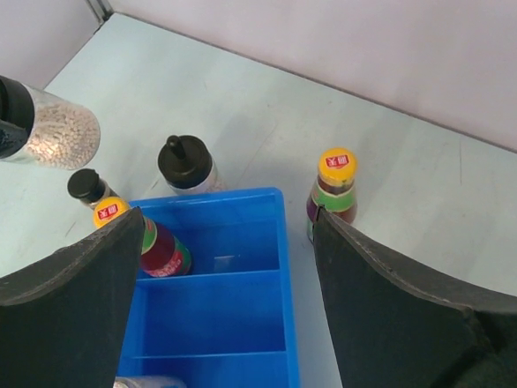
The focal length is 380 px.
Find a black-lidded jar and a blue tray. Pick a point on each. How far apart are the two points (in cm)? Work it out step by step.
Black-lidded jar: at (88, 189), depth ≈ 45.9 cm
Blue tray: at (210, 326), depth ≈ 45.8 cm
Difference in the image plane ≈ 22.2 cm
Depth difference = 45.9 - 45.8 = 0.1 cm
Distance = √(difference in the image plane² + depth difference²) = √(22.2² + 0.1²) = 22.2 cm
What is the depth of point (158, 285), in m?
0.463
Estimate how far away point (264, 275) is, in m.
0.432
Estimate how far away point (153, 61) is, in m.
0.685
